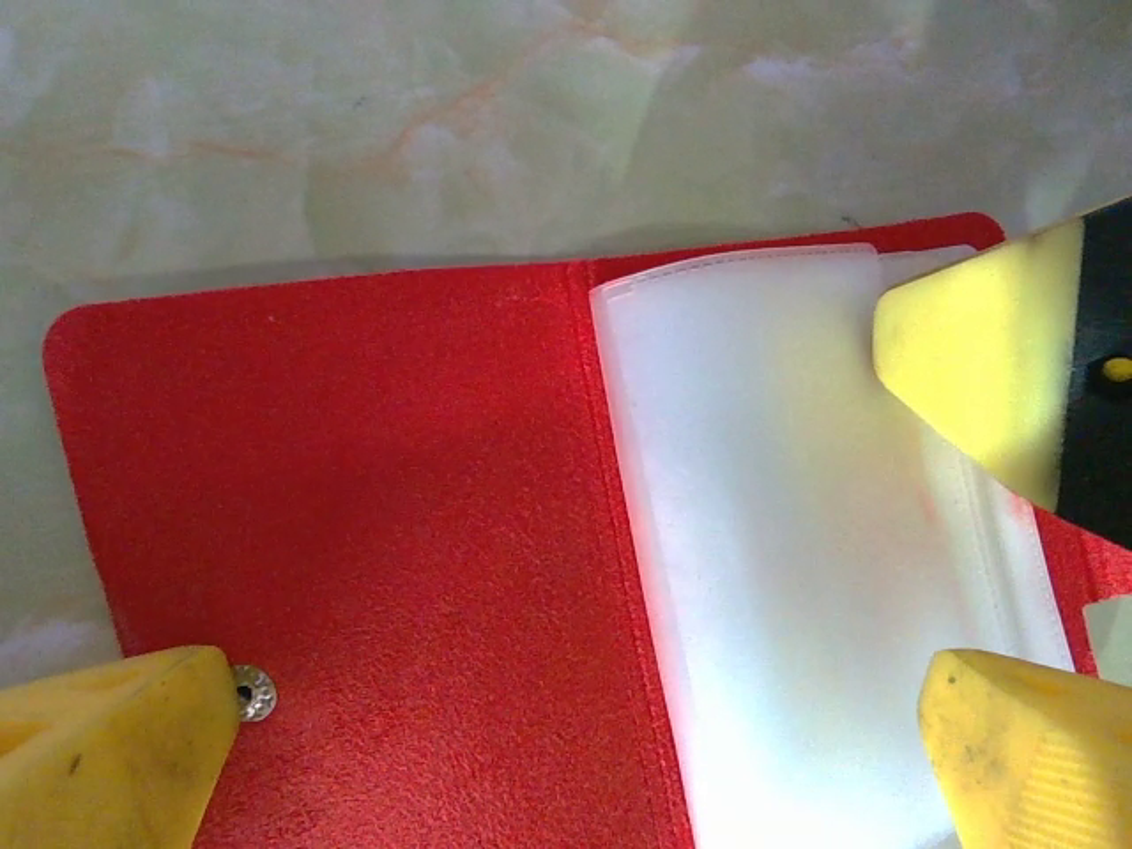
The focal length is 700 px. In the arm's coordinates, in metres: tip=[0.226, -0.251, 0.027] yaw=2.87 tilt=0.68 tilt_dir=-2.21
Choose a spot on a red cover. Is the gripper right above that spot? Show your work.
Red cover: at (347, 481)
Going straight down, the gripper lands at: (551, 626)
Error right in the image ~ -0.031 m
Error up in the image ~ 0.021 m
Image right, in the arm's axes = (cos(yaw), sin(yaw)) = (cos(2.87), sin(2.87)) = (-0.963, 0.268)
Image up, in the arm's axes = (-sin(yaw), cos(yaw)) = (-0.268, -0.963)
Move = error right * image right + error up * image up = -0.031 * (-0.963, 0.268) + 0.021 * (-0.268, -0.963) = (0.024, -0.029) m
Target = tip + move = (0.226, -0.251) + (0.024, -0.029) = (0.250, -0.280) m
Length of the move = sqrt(0.024**2 + (-0.029)**2) = 0.038 m
Lined up (within 0.02 m)? 0.038 >= 0.02, so no
